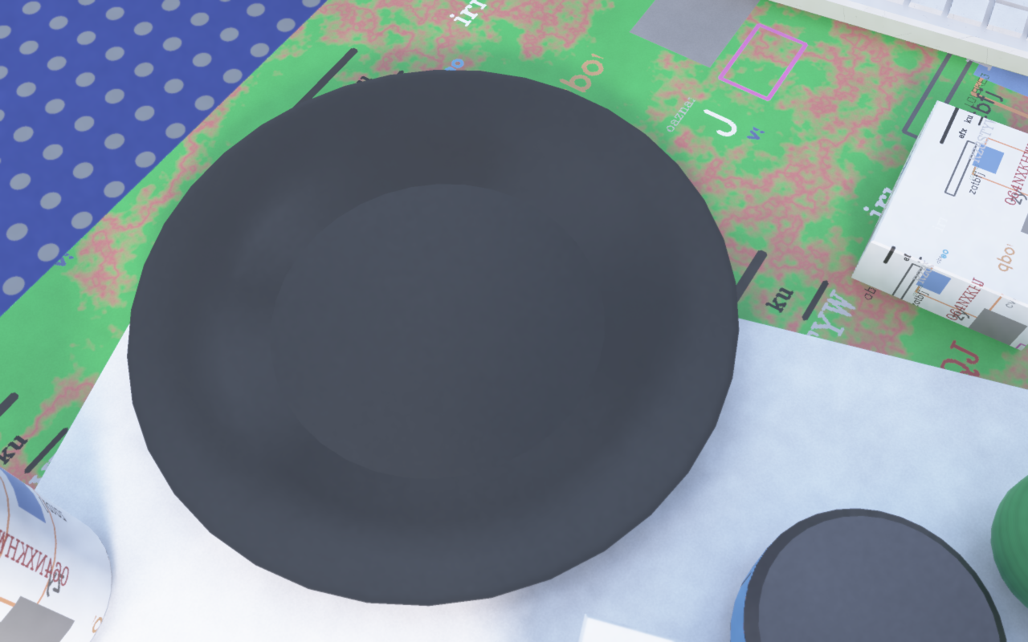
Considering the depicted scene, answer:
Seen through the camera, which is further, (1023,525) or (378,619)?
(378,619)

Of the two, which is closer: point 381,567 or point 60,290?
point 381,567

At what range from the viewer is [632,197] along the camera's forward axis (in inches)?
16.44

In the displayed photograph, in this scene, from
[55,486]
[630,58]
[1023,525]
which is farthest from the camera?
[630,58]

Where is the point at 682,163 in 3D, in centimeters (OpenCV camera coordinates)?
(7.9, -7.4, 44.4)

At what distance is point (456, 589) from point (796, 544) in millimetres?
118

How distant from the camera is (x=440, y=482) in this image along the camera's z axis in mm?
367

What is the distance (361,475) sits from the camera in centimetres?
36.9

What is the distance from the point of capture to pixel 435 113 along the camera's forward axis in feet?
1.45

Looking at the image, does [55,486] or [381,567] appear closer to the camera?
[381,567]

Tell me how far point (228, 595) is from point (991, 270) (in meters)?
0.32

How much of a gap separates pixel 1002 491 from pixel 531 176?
0.770 feet

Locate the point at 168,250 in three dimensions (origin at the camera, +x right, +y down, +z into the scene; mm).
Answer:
(-148, -30, 403)

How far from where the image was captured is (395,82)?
0.44 meters

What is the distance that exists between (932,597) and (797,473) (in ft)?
0.23

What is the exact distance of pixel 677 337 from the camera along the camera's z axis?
38.4 cm

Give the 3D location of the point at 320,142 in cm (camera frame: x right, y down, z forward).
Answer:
(-8.9, -8.3, 43.6)

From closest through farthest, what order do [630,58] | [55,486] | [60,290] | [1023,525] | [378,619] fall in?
[1023,525] < [378,619] < [55,486] < [60,290] < [630,58]

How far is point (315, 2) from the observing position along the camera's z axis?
138.1 cm

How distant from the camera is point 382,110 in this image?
0.44 metres

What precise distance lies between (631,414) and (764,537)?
0.223ft

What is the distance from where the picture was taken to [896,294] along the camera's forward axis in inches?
15.90

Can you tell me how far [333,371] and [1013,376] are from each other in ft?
0.92
